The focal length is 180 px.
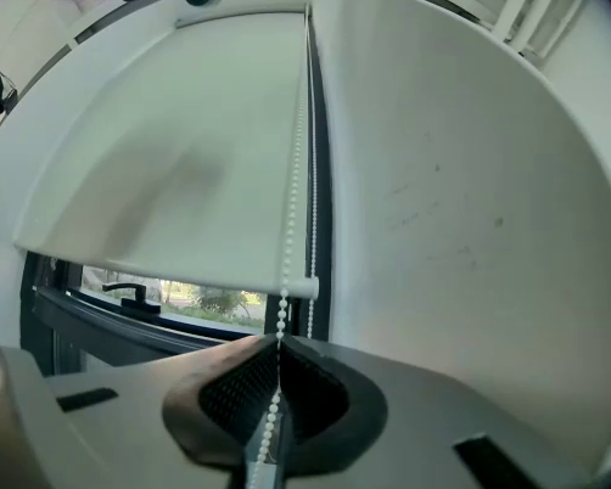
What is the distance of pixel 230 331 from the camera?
30.7cm

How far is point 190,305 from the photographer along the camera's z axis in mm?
339

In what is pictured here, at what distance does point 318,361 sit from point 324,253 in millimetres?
163

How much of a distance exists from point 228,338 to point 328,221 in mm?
275

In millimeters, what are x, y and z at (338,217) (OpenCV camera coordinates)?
(46, -37, 250)

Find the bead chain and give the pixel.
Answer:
(293, 184)

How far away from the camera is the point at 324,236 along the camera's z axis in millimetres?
241

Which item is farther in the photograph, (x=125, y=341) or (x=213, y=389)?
(x=125, y=341)

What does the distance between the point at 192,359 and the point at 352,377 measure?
71 mm

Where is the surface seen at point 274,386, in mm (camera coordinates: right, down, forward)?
(-17, 87, 95)

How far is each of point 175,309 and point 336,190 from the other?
15.89 inches

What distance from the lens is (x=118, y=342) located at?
199mm

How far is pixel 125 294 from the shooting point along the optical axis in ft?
1.002

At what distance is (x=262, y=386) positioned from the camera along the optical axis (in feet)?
0.271

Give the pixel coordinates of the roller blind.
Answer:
(172,158)

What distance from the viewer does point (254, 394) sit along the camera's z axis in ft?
0.248

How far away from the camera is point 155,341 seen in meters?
0.205
